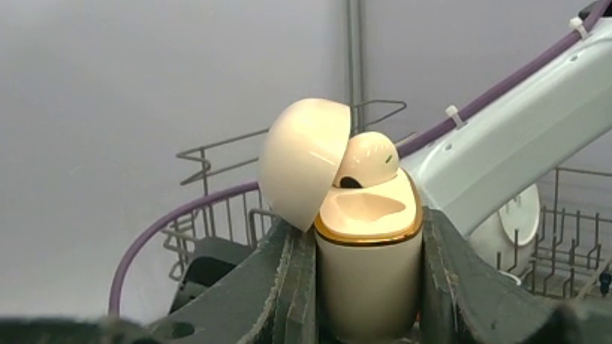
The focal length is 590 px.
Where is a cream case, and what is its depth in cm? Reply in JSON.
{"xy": [320, 196], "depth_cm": 11.0}
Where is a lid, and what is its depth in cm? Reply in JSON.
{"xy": [304, 144], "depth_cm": 10.8}
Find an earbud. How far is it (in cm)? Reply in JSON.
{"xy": [371, 159], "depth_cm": 12.5}
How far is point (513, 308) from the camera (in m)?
0.08
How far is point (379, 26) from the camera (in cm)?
105.6
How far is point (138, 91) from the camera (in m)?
0.77
